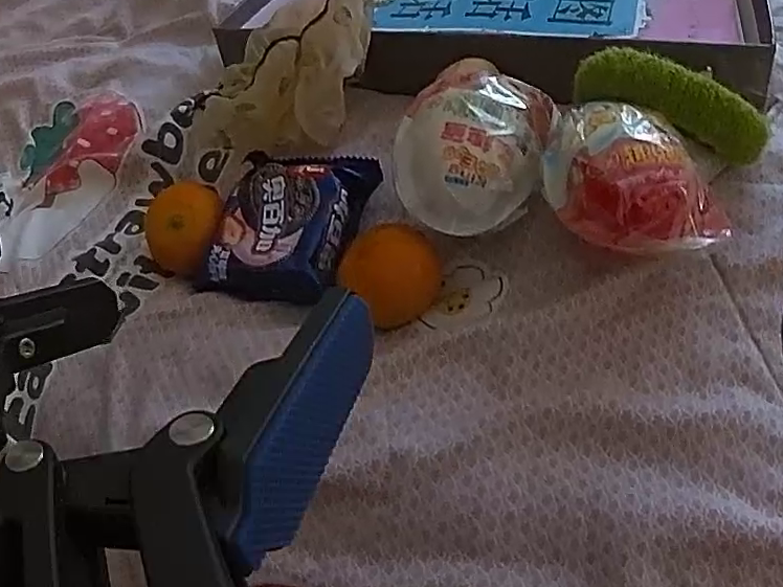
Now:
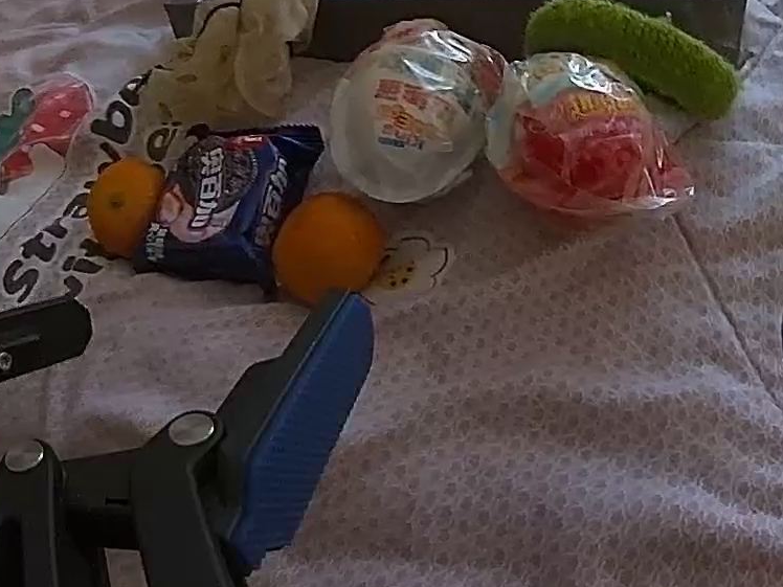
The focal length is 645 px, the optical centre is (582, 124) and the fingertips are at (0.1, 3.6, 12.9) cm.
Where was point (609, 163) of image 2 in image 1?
[658, 207]
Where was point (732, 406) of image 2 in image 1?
[760, 423]
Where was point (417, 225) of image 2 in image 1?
[471, 255]
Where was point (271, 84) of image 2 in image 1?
[329, 116]
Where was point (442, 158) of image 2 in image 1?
[501, 196]
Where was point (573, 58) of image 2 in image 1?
[624, 109]
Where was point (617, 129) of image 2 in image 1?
[666, 177]
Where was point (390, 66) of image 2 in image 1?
[454, 109]
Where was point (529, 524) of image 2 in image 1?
[584, 526]
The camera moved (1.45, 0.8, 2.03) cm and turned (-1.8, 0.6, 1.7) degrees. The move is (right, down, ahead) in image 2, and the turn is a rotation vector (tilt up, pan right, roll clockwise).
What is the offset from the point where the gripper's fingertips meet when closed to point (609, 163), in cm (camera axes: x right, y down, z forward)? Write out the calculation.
Match in image 1: (658, 207)
Lens distortion: small
Corrected for the turn = (658, 207) rotated by (1.8, -0.6, -1.7) degrees = (653, 184)
Disparity in x = 653 - 609 = 44 px
Pixels from centre = 653 - 582 = 71 px
Depth = (focal length · move right - pixels from centre · move ahead) / disparity = (645 · 1.45 - 71 · 2.03) / 44 = (935.25 - 144.13) / 44 = 791.12 / 44 = 18.0 cm
Right of the camera = (x - centre x) · depth / focal length = (609 - 582) · 18.0 / 645 = 0.8 cm
Down from the camera = (y - centre y) · depth / focal length = (163 - 124) · 18.0 / 645 = 1.1 cm
From the fingertips = (right, down, depth) - fingertips = (0.8, 1.1, 18.0) - (0.1, 3.6, 12.9) = (0.7, -2.5, 5.1) cm
If I closed now, would that point be between the fingertips? no
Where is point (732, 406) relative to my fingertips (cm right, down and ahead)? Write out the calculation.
Match in image 1: (760, 423)
Lens distortion: too large to triangulate
Depth ≈ 15.5 cm
Right of the camera ≈ 3.9 cm
Down from the camera ≈ 7.4 cm
From the fingertips = (right, down, depth) - fingertips = (3.9, 7.4, 15.5) - (0.1, 3.6, 12.9) = (3.8, 3.8, 2.6) cm
If I closed now, would that point be between the fingertips? no
